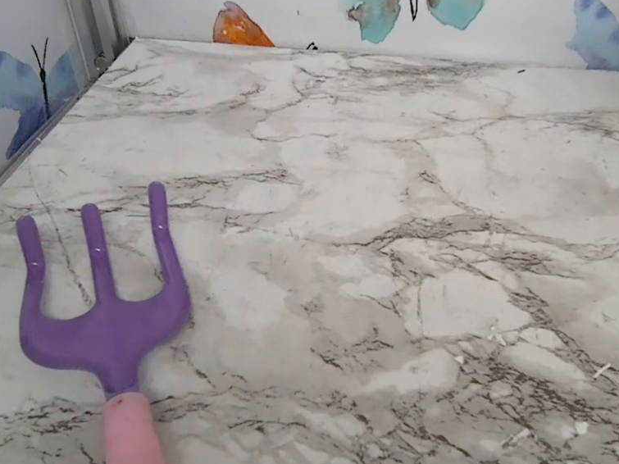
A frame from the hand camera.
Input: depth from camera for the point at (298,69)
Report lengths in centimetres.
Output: 43.4
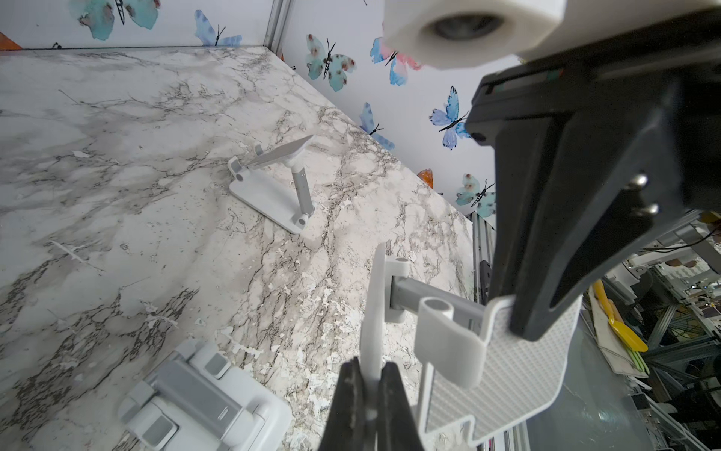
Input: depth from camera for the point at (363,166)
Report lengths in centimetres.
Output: 57.6
